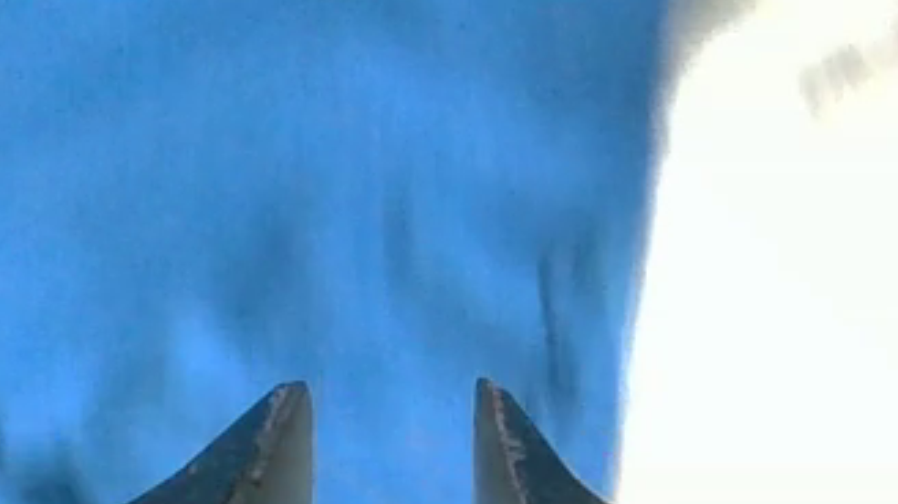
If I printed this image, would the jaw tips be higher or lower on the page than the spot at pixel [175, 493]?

higher

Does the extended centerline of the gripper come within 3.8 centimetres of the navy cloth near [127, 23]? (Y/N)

N

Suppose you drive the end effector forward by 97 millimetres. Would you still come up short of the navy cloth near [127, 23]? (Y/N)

N

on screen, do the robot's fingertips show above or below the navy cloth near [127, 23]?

below

